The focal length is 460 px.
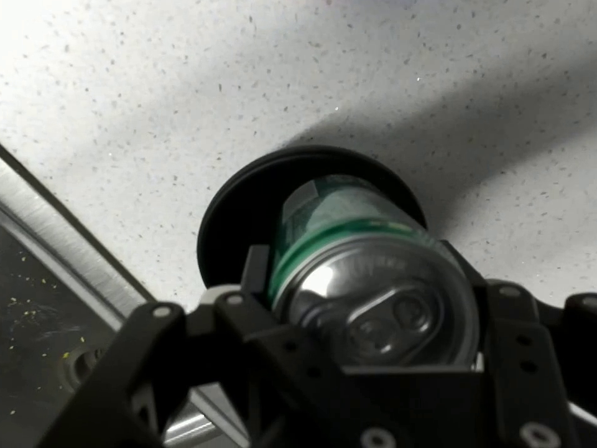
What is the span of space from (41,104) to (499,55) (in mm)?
258

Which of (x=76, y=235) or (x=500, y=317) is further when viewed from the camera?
(x=76, y=235)

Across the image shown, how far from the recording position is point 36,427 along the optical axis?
1.704ft

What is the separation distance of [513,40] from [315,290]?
0.206 metres

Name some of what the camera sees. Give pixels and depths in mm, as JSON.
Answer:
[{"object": "bowl", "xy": [236, 227], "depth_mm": 220}, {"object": "green can", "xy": [353, 208], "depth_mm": 144}]

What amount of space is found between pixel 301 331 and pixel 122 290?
9.92 inches

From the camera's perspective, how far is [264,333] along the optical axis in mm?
103

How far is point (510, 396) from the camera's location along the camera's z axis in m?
0.082

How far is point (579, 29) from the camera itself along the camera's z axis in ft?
0.830

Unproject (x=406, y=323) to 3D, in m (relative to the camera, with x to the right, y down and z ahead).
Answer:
(0.029, 0.027, 0.124)

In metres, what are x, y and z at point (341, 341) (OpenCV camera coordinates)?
(0.011, 0.031, 0.123)

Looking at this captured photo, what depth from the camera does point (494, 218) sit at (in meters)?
0.309

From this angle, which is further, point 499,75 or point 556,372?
point 499,75

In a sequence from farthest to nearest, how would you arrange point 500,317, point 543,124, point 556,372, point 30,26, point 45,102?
1. point 543,124
2. point 45,102
3. point 30,26
4. point 500,317
5. point 556,372

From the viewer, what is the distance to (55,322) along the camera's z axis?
44.5 cm

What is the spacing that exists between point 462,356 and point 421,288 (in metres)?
0.023

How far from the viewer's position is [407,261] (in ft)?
0.407

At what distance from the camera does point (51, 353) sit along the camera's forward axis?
465 millimetres
